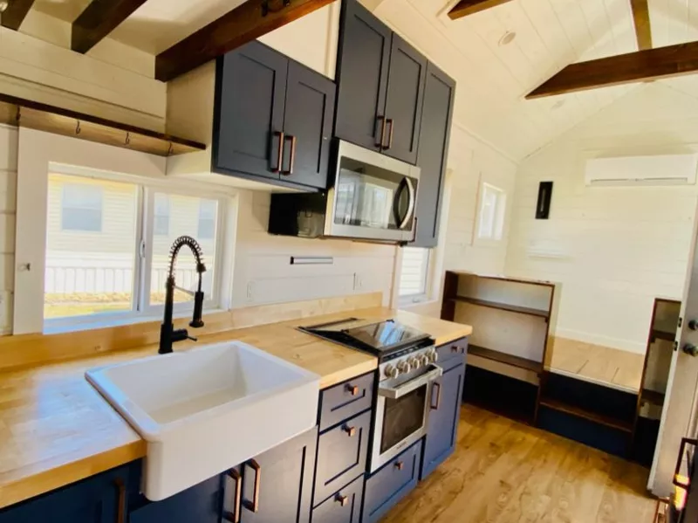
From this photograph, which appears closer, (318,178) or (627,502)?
(318,178)

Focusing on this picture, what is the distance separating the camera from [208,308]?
1891 millimetres

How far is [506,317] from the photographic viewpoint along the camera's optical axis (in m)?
3.46

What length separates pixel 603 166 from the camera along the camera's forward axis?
4504mm

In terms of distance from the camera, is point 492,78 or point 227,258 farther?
point 492,78

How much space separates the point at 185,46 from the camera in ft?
4.50

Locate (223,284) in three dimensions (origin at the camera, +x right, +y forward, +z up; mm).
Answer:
(-635, 1907, -115)

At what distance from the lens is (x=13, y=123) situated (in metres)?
1.22

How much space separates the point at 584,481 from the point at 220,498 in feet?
8.09

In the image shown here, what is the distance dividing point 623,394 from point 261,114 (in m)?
3.34

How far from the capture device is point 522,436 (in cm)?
299

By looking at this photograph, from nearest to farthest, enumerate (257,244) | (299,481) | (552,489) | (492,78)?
(299,481) < (257,244) < (552,489) < (492,78)

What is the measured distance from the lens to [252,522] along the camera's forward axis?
1254 millimetres

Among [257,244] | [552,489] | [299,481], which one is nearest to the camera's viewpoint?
[299,481]

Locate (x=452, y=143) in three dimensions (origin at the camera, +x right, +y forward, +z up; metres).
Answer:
(0.94, 3.42, 1.07)

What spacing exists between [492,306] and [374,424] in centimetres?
210

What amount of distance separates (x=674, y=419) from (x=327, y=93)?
276 cm

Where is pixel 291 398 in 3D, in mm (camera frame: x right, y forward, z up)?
(-190, 1247, -454)

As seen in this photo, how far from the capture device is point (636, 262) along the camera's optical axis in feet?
14.4

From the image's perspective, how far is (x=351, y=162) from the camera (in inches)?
71.7

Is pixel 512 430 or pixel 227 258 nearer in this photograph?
pixel 227 258

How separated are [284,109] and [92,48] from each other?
70 centimetres

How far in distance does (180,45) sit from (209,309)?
3.77 ft
